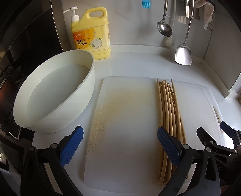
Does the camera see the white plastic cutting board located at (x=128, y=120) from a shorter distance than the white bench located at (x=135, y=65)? Yes
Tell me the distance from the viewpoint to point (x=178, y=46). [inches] I'd estimate 11.1 in.
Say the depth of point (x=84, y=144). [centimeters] It's roughly 15.7 cm from the lens.
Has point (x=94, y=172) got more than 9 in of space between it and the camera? No
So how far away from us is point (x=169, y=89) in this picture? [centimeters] 21.3 cm from the camera.
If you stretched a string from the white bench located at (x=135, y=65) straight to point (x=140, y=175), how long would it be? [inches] Roughly 12.6 in.
